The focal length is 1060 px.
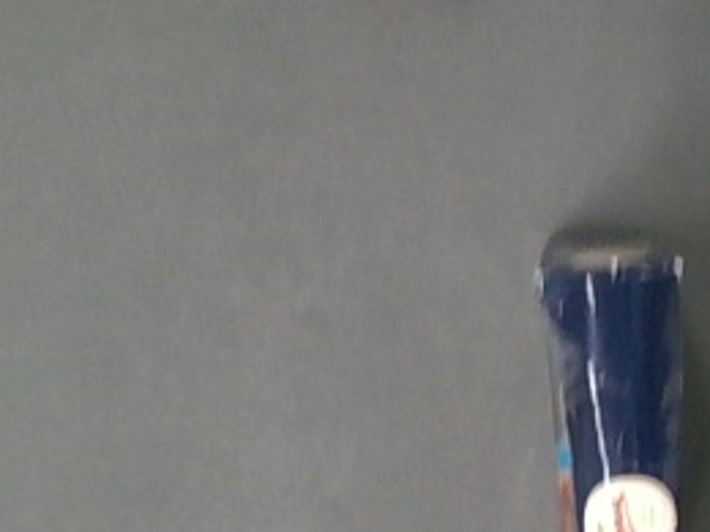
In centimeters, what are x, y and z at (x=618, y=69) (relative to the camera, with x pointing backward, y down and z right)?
(-35.4, -6.6, 8.9)

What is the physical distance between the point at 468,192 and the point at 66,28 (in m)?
0.157

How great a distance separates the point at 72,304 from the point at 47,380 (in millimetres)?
32

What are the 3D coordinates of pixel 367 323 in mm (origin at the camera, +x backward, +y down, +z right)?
(-387, 21, 5)

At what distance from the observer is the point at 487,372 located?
0.378 metres

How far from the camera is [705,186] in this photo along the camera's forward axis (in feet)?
1.150

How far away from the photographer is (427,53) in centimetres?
37.1

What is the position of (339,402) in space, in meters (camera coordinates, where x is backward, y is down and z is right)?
(-0.394, 0.051, -0.005)

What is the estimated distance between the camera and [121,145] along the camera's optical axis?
0.408 meters

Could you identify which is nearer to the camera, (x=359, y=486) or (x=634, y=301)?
(x=634, y=301)

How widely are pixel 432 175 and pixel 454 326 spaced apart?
0.054 meters

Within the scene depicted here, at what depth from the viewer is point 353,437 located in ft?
1.294

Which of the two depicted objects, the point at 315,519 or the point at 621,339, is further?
the point at 315,519

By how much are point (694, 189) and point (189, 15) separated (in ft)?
0.615

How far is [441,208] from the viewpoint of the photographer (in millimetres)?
376

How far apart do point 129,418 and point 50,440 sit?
35 millimetres

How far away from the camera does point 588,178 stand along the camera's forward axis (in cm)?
36.1

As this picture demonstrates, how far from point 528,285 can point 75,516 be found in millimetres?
201

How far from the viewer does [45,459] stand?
43.1 cm

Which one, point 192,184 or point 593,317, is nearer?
point 593,317

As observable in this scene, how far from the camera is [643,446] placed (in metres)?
0.281
